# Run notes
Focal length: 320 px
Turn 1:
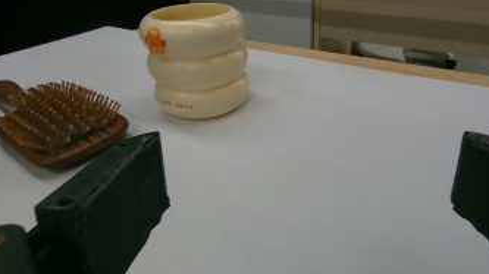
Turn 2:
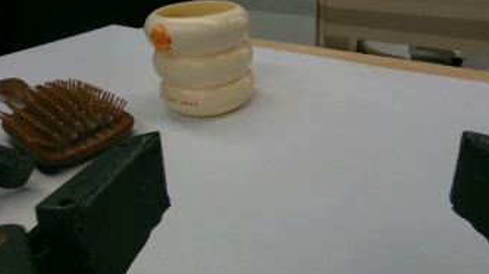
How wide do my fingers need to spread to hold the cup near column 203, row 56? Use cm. The width of the cup near column 203, row 56 is 9.7 centimetres.
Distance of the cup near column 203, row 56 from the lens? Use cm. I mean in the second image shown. The cup near column 203, row 56 has a depth from the camera of 29.7 centimetres.
